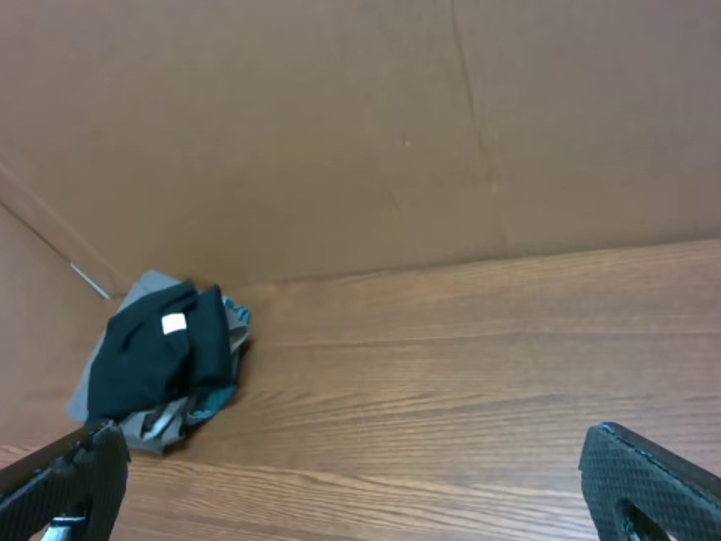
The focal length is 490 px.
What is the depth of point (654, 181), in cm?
65.9
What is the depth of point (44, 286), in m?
1.042
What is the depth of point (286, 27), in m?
0.604
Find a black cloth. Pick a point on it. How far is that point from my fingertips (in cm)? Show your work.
Where the fingertips would meet: at (352, 447), depth ≈ 9.5 cm
Black cloth: at (155, 367), depth ≈ 70.8 cm
Ahead = object depth − fingertip depth = 70.8 − 9.5 = 61.3 cm
Right of the fingertips ≈ -28.8 cm
Down from the fingertips ≈ 10.9 cm
Straight-line distance = √(ahead² + right² + down²) = √(61.3² + (-28.8)² + 10.9²) = 68.6 cm
